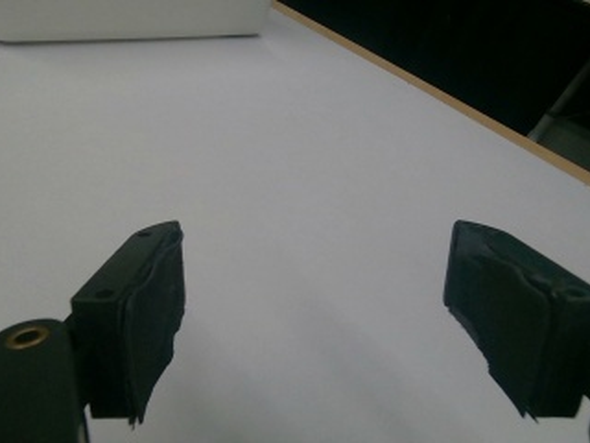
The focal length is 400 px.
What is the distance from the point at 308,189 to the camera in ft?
0.82

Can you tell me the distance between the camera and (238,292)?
0.588 ft

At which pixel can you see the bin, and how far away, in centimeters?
(120, 19), 32.3 centimeters

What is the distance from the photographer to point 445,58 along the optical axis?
5.110 ft

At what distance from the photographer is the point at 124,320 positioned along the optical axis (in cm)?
6.4

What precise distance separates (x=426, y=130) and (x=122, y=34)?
27.9cm

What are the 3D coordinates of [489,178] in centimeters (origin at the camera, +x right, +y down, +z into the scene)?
(15.7, -3.5, 32.9)

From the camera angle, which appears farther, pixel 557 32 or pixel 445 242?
pixel 557 32

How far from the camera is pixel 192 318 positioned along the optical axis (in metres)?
0.16

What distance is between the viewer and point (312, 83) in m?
0.38

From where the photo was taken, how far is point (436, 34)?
1.45 meters

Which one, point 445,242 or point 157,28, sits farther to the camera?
point 157,28

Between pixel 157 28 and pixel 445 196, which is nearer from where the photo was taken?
pixel 445 196

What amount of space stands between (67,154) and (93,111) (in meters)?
0.05

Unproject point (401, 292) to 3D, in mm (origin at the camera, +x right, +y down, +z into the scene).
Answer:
(54, 36, 207)

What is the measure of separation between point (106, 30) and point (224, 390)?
30.9cm

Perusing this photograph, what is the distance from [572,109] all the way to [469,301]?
5.778 ft

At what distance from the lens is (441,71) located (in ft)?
5.22
